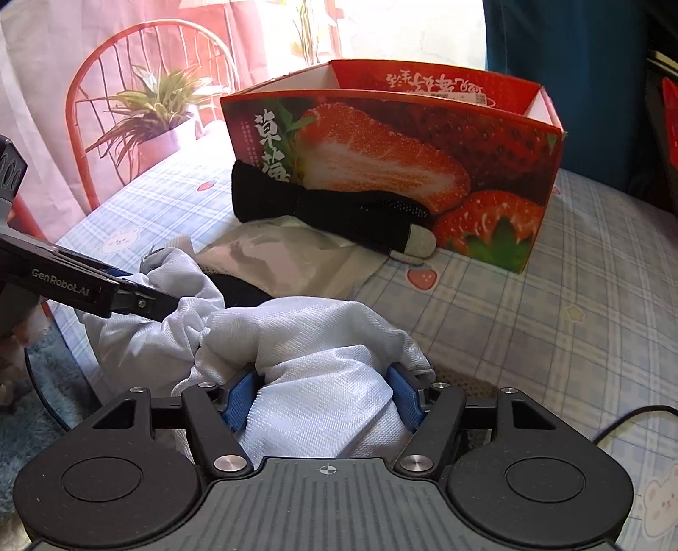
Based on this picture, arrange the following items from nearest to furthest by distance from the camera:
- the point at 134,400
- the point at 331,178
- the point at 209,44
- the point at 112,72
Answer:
1. the point at 134,400
2. the point at 331,178
3. the point at 112,72
4. the point at 209,44

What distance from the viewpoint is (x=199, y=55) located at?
0.492 metres

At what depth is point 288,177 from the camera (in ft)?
0.975

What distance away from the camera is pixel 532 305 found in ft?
0.684

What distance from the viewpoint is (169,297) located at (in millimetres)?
186

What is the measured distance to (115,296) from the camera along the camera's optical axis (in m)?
0.149

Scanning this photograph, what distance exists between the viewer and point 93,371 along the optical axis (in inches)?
8.62

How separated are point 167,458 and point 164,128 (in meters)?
0.668

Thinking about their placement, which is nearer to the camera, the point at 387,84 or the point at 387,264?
the point at 387,264

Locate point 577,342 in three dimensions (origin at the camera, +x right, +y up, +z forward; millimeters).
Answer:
(190, -35, 179)

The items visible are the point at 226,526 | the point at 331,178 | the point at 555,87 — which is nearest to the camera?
the point at 226,526

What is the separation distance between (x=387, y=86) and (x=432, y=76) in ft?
0.229

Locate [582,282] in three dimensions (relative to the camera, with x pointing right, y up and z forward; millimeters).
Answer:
(231, 12, 212)

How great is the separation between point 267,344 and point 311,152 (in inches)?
7.93

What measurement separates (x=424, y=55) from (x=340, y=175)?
189.9 centimetres

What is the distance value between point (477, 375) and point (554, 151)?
0.155 meters

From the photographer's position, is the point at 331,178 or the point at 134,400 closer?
the point at 134,400

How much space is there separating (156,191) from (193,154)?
13.4 centimetres

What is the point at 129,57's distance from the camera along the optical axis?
0.374 m

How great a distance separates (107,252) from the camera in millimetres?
342

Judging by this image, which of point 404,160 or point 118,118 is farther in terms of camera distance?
point 118,118

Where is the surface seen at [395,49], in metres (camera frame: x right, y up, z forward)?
(0.441, 1.511, 1.465)

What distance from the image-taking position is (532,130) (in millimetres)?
146
